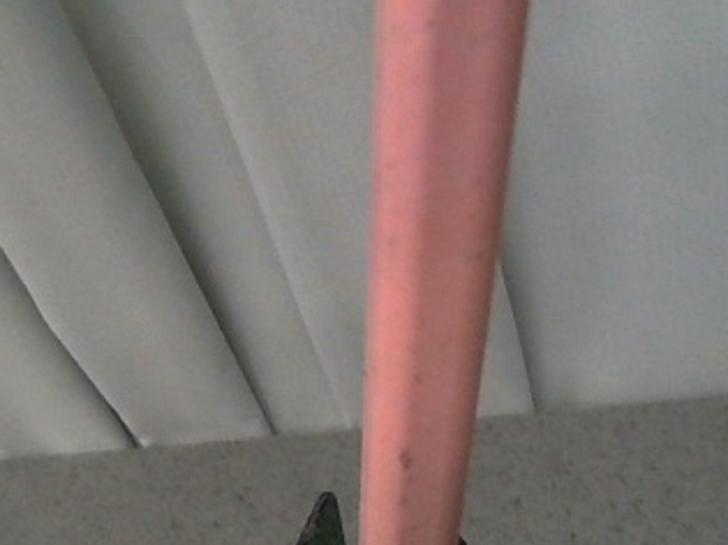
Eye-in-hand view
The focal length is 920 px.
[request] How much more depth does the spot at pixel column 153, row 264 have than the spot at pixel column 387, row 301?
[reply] about 37.1 cm
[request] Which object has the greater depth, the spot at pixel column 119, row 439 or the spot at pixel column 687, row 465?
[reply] the spot at pixel column 119, row 439
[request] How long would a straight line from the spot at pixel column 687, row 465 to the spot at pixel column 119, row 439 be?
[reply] about 30.4 cm
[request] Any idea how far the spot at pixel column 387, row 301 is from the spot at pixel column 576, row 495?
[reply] about 38.6 cm
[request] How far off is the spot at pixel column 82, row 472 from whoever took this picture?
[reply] about 51.8 cm
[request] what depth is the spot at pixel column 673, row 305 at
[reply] about 42.6 cm
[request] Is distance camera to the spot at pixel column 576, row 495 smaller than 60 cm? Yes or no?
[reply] yes
